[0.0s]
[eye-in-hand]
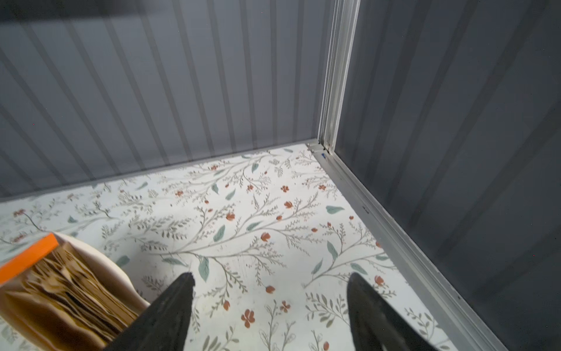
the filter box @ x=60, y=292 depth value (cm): 17
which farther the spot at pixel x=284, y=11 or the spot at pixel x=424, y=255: spot at pixel x=284, y=11
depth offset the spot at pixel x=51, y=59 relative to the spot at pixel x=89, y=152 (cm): -10
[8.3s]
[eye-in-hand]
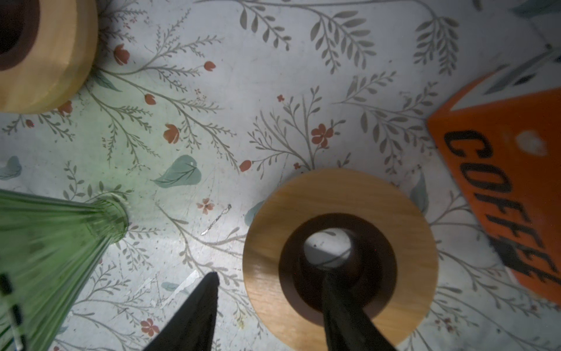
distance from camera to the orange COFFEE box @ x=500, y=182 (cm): 9
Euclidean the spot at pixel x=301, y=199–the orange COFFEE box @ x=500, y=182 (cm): 9
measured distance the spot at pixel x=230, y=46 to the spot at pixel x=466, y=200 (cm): 17
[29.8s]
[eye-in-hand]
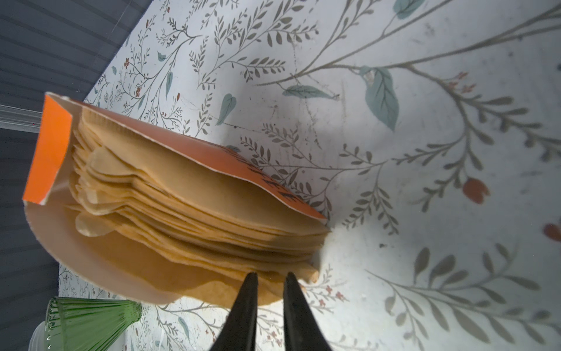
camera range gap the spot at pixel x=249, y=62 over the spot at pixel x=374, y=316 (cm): 6
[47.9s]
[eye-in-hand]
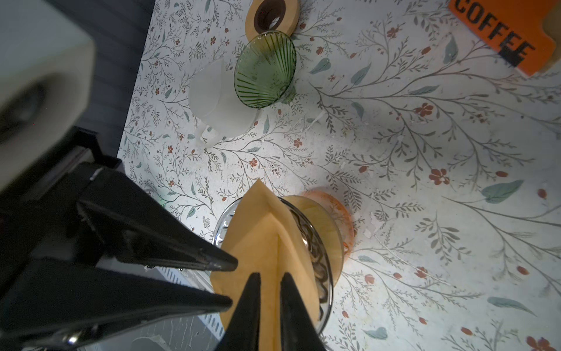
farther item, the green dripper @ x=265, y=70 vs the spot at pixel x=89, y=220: green dripper @ x=265, y=70
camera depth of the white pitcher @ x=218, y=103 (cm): 29
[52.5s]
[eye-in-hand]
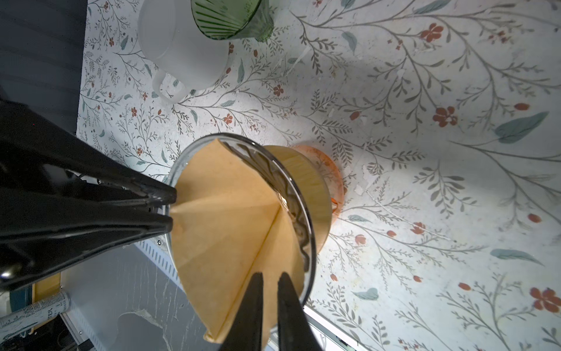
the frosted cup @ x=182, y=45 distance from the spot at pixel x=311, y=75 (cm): 16
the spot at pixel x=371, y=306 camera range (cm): 22
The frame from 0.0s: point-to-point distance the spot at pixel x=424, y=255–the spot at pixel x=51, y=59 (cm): 69
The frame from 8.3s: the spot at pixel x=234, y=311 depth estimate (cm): 14
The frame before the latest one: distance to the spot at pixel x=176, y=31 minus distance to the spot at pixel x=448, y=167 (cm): 27
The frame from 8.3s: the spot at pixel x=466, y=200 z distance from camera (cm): 12
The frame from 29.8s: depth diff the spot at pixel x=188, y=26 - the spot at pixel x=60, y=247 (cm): 14
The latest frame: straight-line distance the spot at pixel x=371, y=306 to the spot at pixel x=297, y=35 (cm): 31
